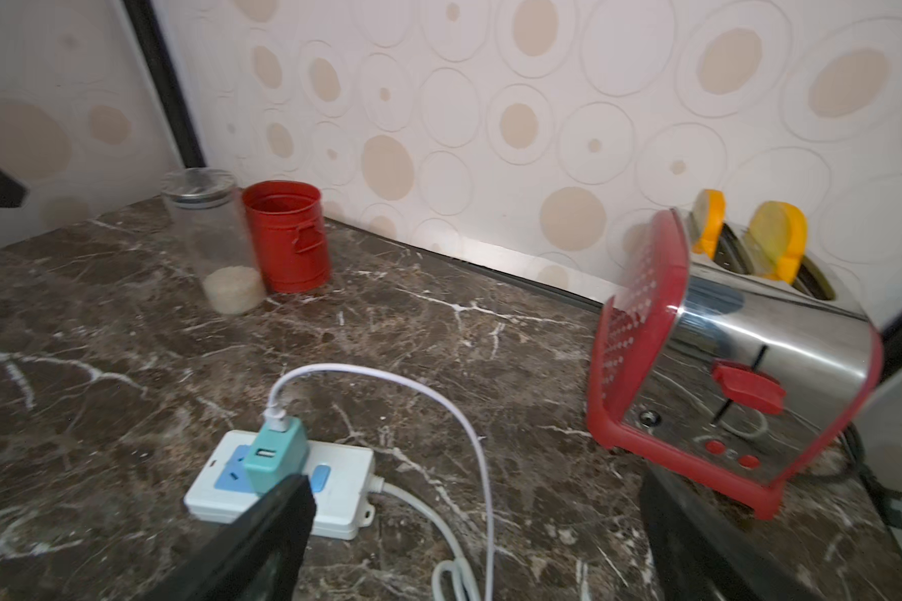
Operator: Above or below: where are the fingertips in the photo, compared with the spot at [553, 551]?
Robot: Above
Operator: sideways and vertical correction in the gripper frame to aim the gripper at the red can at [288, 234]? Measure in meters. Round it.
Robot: 0.24 m to the left / 0.04 m down
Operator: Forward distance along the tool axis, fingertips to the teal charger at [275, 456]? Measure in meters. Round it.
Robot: About 0.10 m
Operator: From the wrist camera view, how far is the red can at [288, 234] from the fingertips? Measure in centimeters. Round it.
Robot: About 42 cm
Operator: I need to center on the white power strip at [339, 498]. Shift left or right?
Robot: Left
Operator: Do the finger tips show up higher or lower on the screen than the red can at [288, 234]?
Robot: Lower
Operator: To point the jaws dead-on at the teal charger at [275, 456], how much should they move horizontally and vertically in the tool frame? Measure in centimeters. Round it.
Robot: 14 cm to the left / 11 cm down
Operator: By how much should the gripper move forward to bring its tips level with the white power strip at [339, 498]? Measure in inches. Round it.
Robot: About 4 in
